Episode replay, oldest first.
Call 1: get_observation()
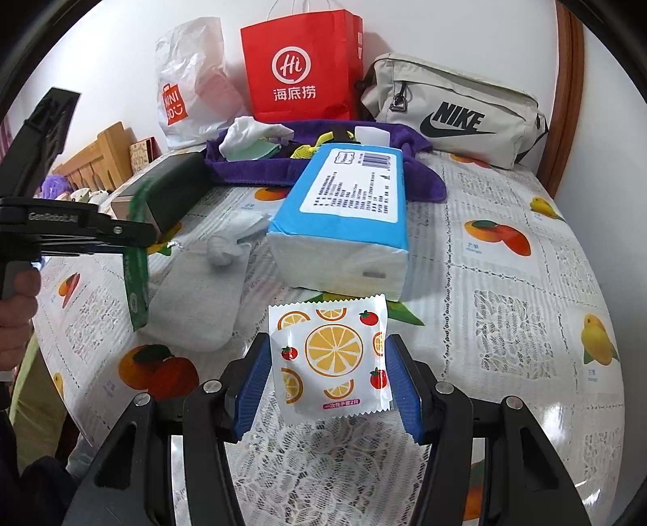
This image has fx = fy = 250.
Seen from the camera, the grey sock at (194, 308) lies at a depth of 179 mm.
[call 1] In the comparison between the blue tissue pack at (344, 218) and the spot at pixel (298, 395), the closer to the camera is the spot at pixel (298, 395).
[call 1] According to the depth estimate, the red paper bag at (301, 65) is 350 mm from the camera.
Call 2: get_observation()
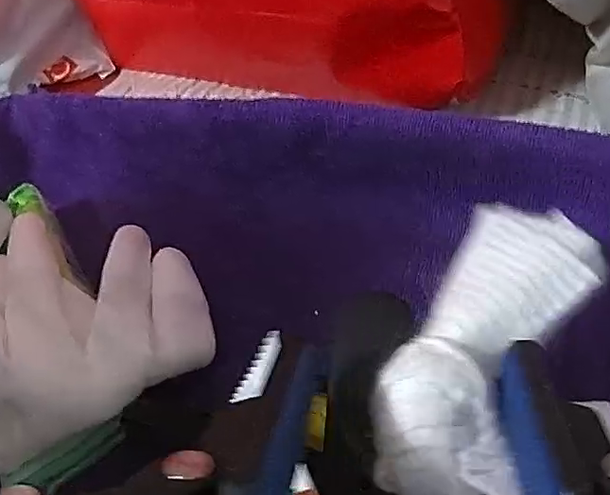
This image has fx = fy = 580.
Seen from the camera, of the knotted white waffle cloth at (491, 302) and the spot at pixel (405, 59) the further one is the spot at pixel (405, 59).
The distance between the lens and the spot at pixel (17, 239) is 195 mm.
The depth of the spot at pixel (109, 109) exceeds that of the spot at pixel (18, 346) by 76 mm.
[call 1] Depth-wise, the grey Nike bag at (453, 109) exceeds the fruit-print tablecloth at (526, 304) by 156 mm.
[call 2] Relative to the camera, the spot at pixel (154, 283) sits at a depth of 199 mm.
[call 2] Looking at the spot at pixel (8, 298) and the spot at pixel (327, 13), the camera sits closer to the spot at pixel (8, 298).
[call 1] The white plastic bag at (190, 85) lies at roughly 344 mm from the camera.
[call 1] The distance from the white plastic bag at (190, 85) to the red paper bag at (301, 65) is 236 mm.
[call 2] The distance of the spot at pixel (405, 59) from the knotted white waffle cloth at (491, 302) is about 125 mm.
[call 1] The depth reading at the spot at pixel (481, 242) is 216 mm.
